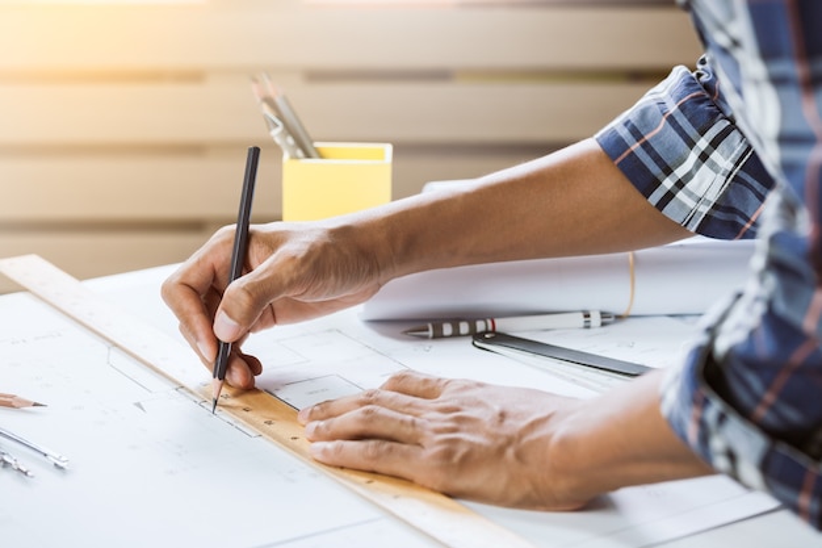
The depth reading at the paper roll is 1.27 m.
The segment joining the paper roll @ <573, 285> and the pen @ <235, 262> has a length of 0.26 m.
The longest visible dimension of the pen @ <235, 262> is 0.18 m.
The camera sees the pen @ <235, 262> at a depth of 1.19 m.
